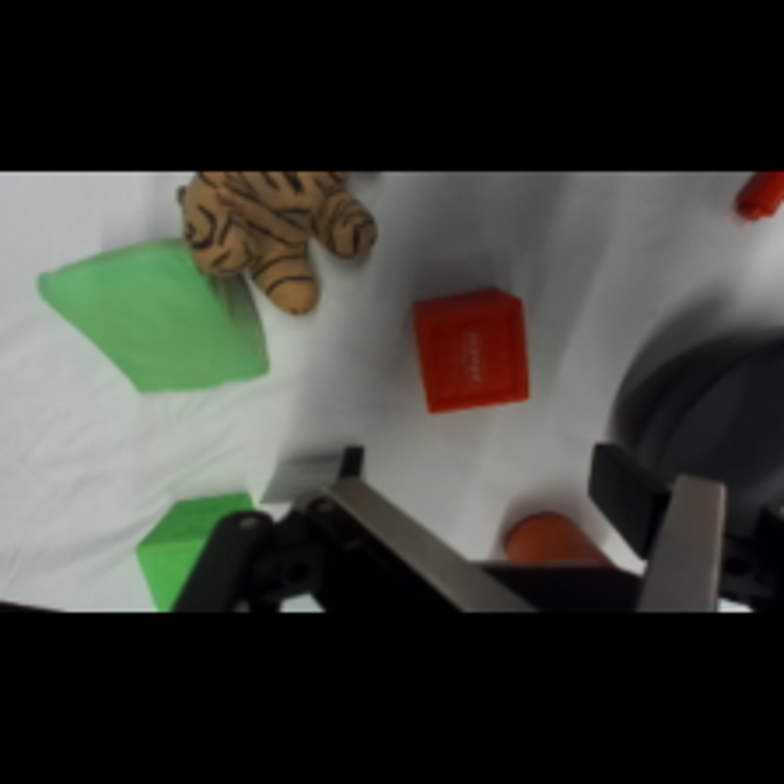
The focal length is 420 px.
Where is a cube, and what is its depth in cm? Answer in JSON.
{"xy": [470, 348], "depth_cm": 22.6}
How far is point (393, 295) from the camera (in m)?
0.267
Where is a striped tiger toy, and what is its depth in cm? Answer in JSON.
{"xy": [278, 229], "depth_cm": 22.7}
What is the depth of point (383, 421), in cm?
29.2
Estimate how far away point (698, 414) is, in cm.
28.1
